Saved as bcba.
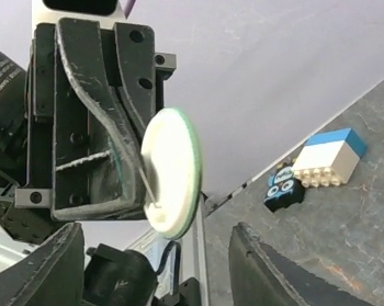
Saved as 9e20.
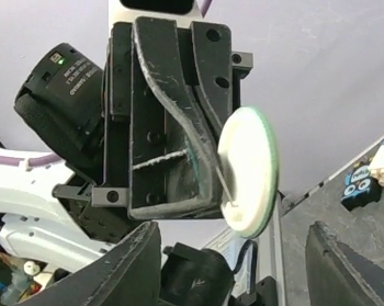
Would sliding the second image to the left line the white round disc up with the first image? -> yes
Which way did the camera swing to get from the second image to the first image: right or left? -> right
